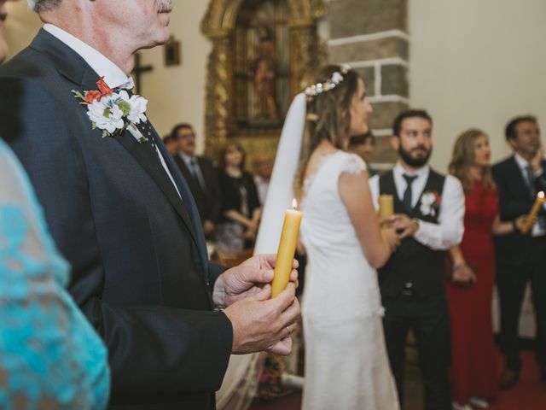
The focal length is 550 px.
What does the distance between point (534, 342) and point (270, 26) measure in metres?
4.91

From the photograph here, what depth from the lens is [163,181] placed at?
3.87 ft

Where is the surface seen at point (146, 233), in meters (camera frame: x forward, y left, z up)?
(1.10, 0.26, -0.06)

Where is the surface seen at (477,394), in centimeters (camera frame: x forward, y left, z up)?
(384, -144, -133)

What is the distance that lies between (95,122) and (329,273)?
1.85 m

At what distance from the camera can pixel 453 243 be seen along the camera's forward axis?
3.22 metres

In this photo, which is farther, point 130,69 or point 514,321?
point 514,321

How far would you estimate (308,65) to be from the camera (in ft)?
21.5

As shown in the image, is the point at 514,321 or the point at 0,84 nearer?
the point at 0,84

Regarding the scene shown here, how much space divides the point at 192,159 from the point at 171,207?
4.78 m

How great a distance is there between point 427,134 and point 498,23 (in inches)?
87.1

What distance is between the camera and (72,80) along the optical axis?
1.11 m

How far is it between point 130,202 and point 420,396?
342 cm

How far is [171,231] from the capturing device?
3.80ft

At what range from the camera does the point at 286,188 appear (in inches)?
112

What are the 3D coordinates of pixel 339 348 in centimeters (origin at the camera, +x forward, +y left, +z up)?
(268, -33, -70)

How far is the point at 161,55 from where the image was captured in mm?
7730

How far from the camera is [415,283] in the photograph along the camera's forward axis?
3.12 meters

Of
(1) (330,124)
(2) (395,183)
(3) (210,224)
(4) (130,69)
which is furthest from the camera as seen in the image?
(3) (210,224)

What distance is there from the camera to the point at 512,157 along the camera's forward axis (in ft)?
14.6

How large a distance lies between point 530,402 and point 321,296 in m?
2.14

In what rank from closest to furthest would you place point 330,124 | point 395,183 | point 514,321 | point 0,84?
point 0,84, point 330,124, point 395,183, point 514,321

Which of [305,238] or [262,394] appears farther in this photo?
[262,394]
